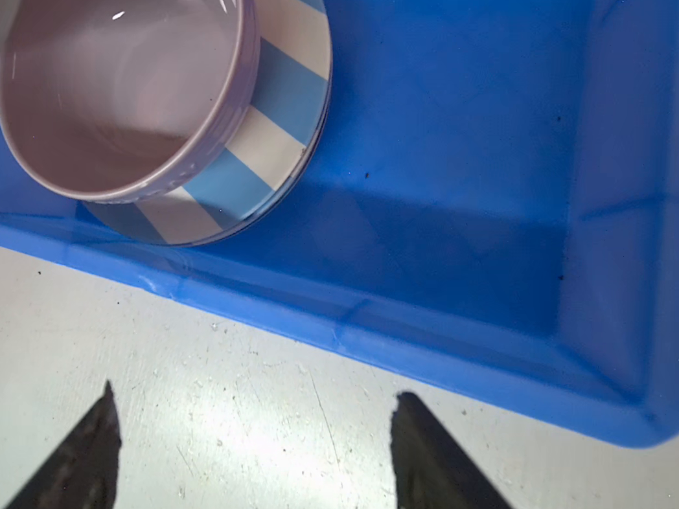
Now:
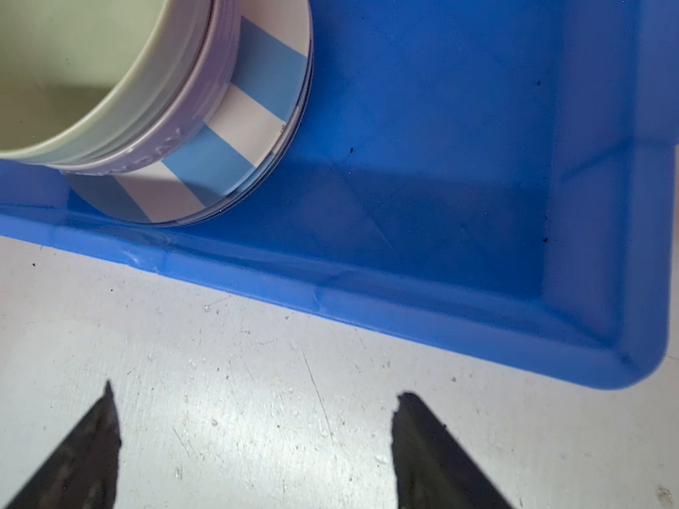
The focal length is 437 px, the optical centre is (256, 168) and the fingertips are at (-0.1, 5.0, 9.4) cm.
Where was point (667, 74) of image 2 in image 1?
out of view
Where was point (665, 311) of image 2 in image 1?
out of view
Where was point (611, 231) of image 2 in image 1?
[638, 284]
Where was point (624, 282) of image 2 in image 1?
[652, 339]
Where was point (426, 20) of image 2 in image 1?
[446, 47]
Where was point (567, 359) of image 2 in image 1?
[589, 413]
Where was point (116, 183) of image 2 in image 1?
[135, 208]
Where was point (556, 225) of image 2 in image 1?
[574, 264]
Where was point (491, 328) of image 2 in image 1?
[513, 377]
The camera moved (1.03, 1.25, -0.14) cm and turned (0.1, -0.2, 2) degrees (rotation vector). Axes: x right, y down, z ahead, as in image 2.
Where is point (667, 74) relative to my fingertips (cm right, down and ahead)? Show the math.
In image 1: out of view, so can't triangulate
Depth by eye ≈ 14.0 cm
Right of the camera ≈ 13.3 cm
Down from the camera ≈ -2.9 cm
Offset = (right, down, depth) - fingertips = (13.3, -2.9, 14.0) - (-0.1, 5.0, 9.4) = (13.4, -7.9, 4.6) cm
Would the fingertips close on that exact spot? no
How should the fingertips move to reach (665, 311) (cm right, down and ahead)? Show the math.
In image 1: out of view, so can't triangulate
Depth by eye ≈ 13.1 cm
Right of the camera ≈ 12.3 cm
Down from the camera ≈ 4.0 cm
Offset = (right, down, depth) - fingertips = (12.3, 4.0, 13.1) - (-0.1, 5.0, 9.4) = (12.4, -1.0, 3.7) cm
Would the fingertips close on that exact spot? no
